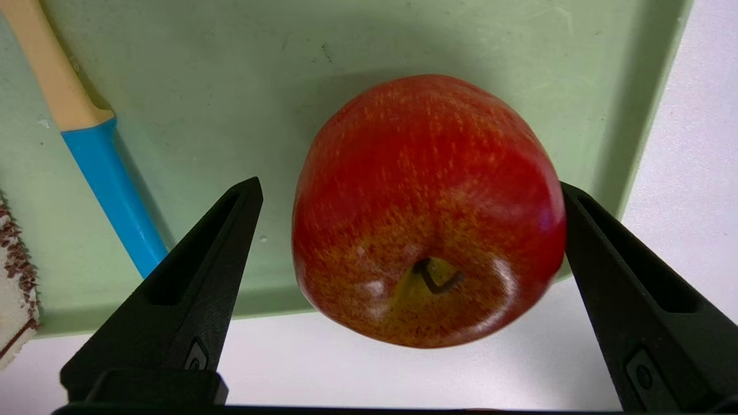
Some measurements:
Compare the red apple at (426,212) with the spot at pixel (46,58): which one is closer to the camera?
red apple at (426,212)
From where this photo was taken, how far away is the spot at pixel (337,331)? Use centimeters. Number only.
21.4
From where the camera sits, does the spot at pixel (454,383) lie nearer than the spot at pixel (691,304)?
no
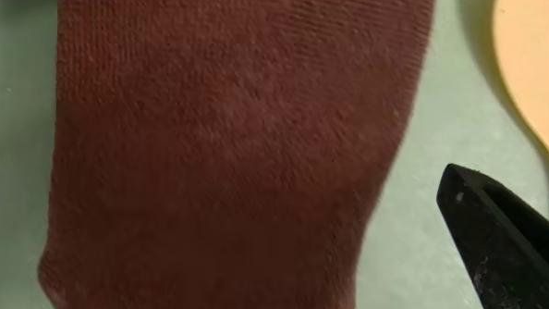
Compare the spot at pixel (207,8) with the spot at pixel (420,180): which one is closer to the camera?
spot at pixel (207,8)
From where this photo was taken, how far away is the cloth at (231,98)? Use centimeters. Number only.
12.3
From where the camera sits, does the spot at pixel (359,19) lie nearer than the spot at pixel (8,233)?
yes
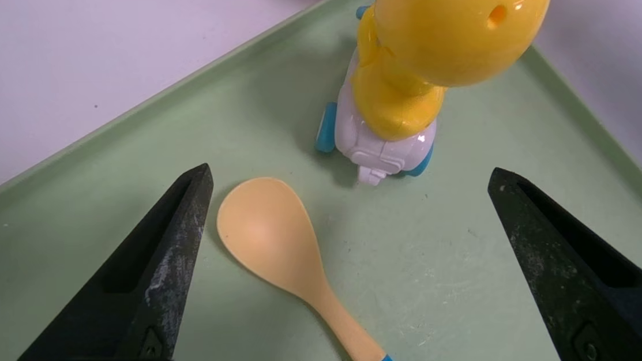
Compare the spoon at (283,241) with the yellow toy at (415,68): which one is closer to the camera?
yellow toy
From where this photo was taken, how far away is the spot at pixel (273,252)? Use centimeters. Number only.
17.6
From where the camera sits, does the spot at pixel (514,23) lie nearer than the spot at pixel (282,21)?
yes
